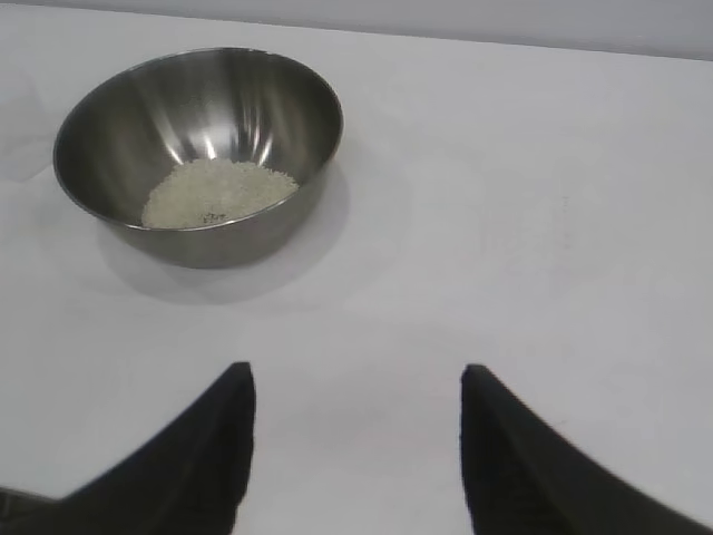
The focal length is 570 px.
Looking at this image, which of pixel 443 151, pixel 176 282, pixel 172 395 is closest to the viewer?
pixel 172 395

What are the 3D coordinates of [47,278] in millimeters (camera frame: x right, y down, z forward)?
(-232, 17, 428)

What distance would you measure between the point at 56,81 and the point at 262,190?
322mm

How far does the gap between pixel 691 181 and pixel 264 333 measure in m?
0.371

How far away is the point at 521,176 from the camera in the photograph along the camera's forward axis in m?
0.490

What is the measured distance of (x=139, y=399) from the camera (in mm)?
360

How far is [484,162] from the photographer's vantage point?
50.5 cm

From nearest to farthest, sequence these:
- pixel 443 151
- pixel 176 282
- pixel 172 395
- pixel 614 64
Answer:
1. pixel 172 395
2. pixel 176 282
3. pixel 443 151
4. pixel 614 64

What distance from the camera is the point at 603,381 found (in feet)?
1.183

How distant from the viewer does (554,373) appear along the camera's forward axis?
1.197 ft

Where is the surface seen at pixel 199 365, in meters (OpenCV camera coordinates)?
(-0.105, 0.072, 0.375)

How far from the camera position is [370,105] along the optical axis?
568 mm

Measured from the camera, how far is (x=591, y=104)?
55.6cm

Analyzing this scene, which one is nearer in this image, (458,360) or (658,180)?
(458,360)

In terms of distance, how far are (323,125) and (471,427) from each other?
1.235ft

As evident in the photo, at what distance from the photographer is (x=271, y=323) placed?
39.6 centimetres

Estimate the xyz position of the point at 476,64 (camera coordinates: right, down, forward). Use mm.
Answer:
(124, -204, 612)

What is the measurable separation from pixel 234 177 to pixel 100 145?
10.5 cm

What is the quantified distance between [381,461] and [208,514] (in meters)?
0.257

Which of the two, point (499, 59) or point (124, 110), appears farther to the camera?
point (499, 59)

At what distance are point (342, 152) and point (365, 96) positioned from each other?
90 millimetres

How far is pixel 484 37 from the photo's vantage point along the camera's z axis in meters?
0.694

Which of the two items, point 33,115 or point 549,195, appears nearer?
point 549,195
